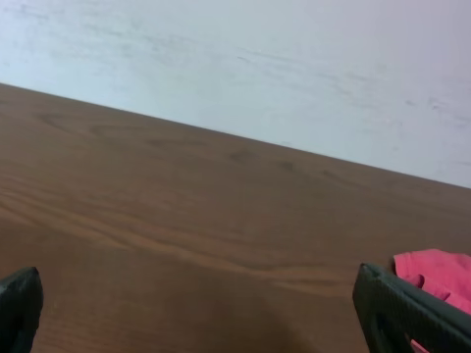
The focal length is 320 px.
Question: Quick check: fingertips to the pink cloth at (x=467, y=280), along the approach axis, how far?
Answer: About 19 cm

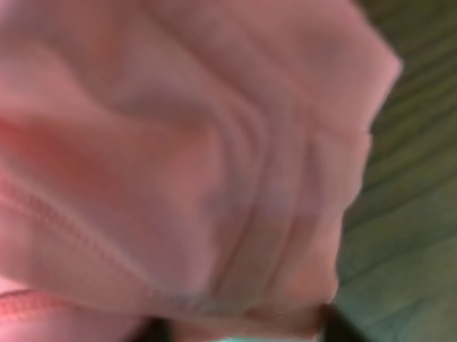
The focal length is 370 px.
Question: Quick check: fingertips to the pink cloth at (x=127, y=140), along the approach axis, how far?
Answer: About 2 cm

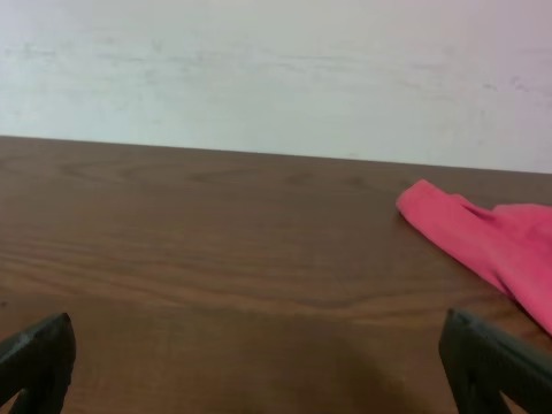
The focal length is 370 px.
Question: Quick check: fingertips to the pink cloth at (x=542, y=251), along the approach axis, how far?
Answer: About 26 cm

